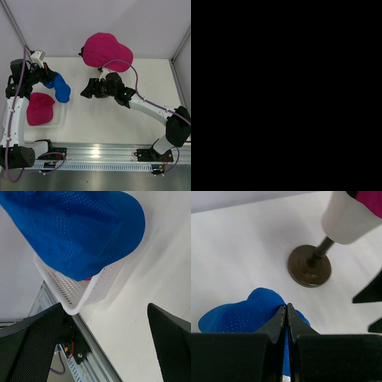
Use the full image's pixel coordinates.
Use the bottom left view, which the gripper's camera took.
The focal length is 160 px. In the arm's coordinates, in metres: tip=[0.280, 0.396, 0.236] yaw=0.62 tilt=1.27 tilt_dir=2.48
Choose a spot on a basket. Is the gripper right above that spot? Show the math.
Basket: at (77, 294)
Where the gripper would land: (179, 317)
Gap right in the picture ≈ -0.256 m
Gap up in the picture ≈ 0.077 m
Picture right, in the arm's axes = (cos(yaw), sin(yaw)) = (cos(0.62), sin(0.62)) = (0.814, 0.581)
Picture up, in the arm's axes = (-sin(yaw), cos(yaw)) = (-0.581, 0.814)
Move = gap right × picture right + gap up × picture up = -0.256 × (0.814, 0.581) + 0.077 × (-0.581, 0.814) = (-0.253, -0.086) m
Goal = tip + move = (0.280, 0.396) + (-0.253, -0.086) = (0.027, 0.310) m
Length of the move = √((-0.253)² + (-0.086)²) = 0.267 m
Lined up (within 0.02 m)? 0.267 ≥ 0.02, so no
